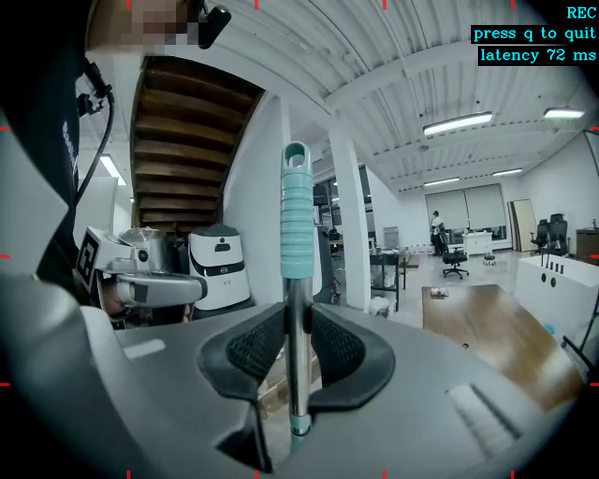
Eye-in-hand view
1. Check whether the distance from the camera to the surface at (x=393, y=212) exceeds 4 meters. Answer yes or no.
Yes
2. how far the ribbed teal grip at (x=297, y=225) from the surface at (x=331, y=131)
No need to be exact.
About 2.2 meters
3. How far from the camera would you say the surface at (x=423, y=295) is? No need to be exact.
About 0.7 meters
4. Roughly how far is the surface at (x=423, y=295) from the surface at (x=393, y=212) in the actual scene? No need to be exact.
About 6.1 meters
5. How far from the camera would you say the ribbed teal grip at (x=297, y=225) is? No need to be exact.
About 0.1 meters
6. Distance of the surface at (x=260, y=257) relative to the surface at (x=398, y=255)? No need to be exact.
About 1.8 meters
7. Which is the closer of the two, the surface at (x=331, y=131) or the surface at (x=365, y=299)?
The surface at (x=365, y=299)
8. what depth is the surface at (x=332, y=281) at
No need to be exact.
About 1.7 meters
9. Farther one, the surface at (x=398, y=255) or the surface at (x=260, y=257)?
The surface at (x=398, y=255)
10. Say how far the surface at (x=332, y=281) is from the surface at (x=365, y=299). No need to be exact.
About 0.4 meters
